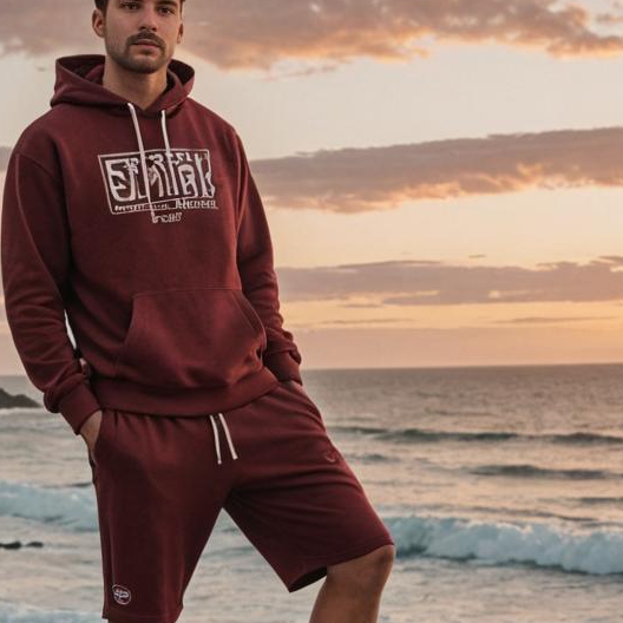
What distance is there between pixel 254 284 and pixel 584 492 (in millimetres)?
31270

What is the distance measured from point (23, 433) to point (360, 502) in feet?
205

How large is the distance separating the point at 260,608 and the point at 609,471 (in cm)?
2575

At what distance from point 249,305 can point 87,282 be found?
0.52m

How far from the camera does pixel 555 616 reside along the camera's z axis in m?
16.3

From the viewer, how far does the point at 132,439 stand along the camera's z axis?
360 cm

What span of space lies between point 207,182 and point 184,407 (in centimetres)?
72

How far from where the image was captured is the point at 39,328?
3.64m

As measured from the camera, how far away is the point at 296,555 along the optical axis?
375 cm

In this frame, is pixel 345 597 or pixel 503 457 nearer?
pixel 345 597

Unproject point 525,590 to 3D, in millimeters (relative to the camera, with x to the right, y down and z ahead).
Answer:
(3251, 4246, 18747)

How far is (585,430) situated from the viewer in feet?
191

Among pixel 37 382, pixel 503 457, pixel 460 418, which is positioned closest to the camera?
pixel 37 382

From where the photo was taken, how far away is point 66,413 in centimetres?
356

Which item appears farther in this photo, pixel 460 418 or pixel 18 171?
pixel 460 418

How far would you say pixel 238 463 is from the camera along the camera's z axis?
3702mm

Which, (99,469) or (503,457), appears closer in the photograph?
(99,469)

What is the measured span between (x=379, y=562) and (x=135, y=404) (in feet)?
2.95

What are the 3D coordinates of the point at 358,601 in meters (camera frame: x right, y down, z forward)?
(0.14, 0.89, 3.76)

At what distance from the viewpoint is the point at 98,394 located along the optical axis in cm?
370

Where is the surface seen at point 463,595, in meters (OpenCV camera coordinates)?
(2.23, 4.17, 18.07)

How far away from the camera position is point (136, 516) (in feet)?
11.7

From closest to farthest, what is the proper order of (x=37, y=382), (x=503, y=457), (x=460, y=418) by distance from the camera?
(x=37, y=382) → (x=503, y=457) → (x=460, y=418)
